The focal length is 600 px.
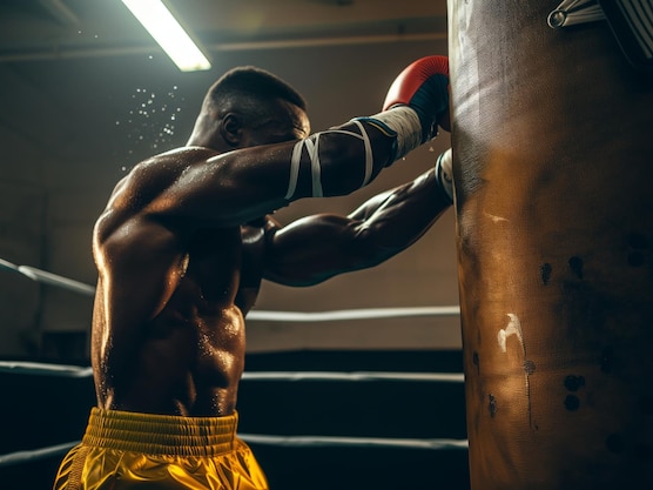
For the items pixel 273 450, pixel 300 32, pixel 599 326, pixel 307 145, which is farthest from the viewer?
pixel 300 32

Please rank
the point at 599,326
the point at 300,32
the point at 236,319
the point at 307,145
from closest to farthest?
the point at 599,326 < the point at 307,145 < the point at 236,319 < the point at 300,32

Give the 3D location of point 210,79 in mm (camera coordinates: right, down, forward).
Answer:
(-873, -1249, 4538)

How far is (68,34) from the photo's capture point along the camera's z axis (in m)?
4.19

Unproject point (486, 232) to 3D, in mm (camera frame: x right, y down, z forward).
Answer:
(216, -17, 812)

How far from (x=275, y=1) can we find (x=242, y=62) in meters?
0.63

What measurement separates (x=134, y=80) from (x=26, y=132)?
1088mm

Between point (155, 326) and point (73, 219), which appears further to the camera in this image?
point (73, 219)

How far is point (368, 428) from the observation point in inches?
139

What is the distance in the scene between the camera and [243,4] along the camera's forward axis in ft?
13.3

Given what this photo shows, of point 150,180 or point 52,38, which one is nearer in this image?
point 150,180

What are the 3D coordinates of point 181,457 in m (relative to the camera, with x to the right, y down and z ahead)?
(-0.33, 0.48, 1.37)

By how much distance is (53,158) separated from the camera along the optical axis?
16.0ft

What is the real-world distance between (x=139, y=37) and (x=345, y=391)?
108 inches

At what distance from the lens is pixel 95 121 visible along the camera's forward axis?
189 inches

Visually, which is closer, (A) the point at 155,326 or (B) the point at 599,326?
(B) the point at 599,326

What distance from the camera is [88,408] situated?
3525 mm

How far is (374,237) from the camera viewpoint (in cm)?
184

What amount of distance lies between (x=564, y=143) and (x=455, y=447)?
191cm

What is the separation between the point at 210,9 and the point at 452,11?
3.48 metres

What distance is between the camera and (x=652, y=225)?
67cm

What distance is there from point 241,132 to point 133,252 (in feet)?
1.62

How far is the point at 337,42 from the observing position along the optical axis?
4235 millimetres
